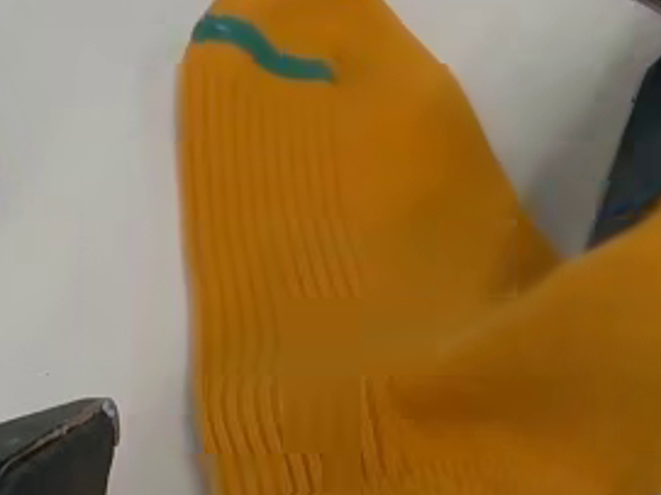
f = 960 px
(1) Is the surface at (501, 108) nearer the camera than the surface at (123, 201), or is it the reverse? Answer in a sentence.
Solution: Looking at the surface at (501, 108) and the surface at (123, 201), what sits nearer the lens is the surface at (123, 201).
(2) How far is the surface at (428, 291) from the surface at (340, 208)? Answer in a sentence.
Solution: The 3D distance between the surface at (428, 291) and the surface at (340, 208) comes to 3.0 cm.
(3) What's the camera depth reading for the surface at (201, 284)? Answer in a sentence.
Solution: The range from the camera to the surface at (201, 284) is 20.2 cm.
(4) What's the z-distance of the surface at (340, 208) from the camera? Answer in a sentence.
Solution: The range from the camera to the surface at (340, 208) is 21.8 cm.
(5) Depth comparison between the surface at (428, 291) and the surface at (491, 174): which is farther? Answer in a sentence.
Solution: Depth comparison of the surface at (428, 291) and the surface at (491, 174): the farther is the surface at (491, 174).
